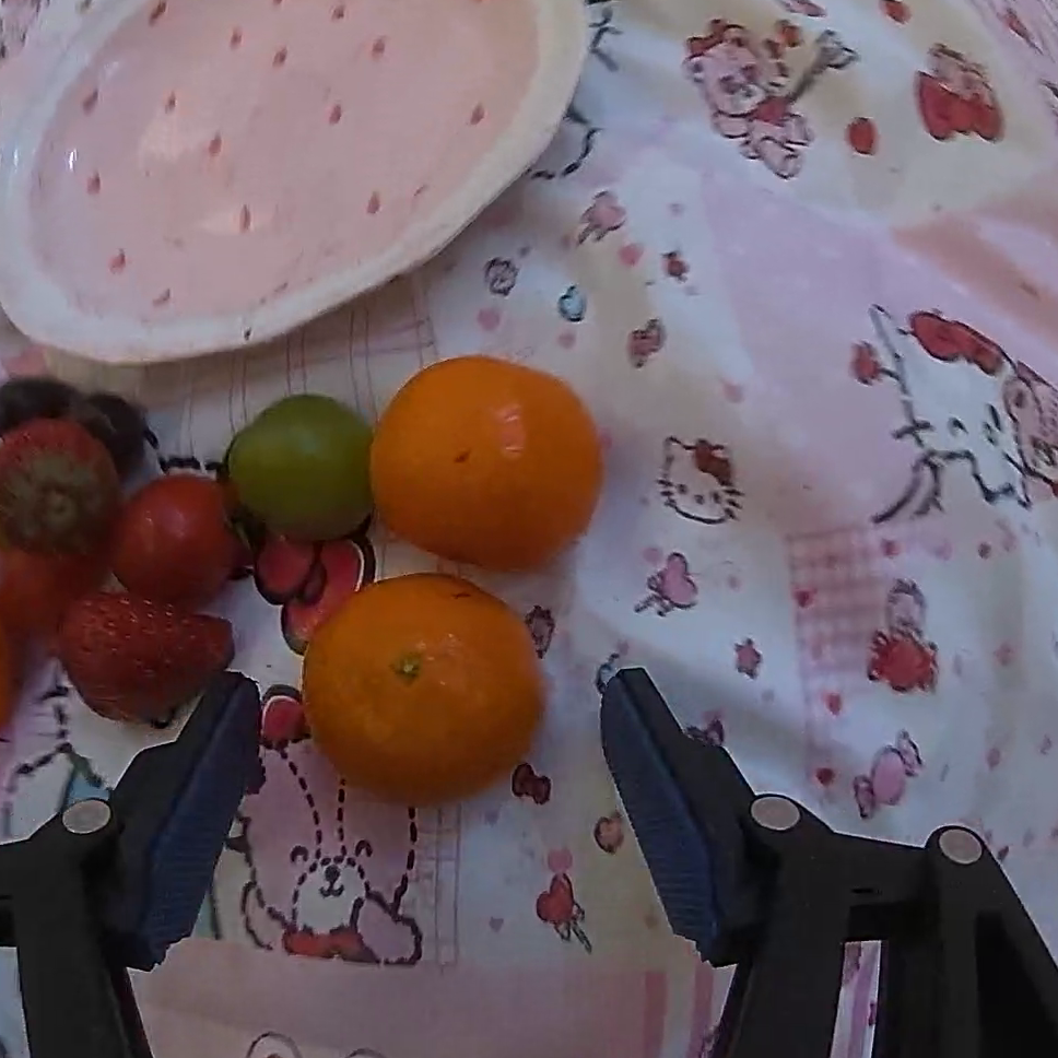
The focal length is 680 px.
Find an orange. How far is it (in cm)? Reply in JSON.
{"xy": [421, 688], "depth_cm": 10.5}
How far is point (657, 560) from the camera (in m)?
0.129
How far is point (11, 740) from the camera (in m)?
0.145
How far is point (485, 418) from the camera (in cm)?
11.6
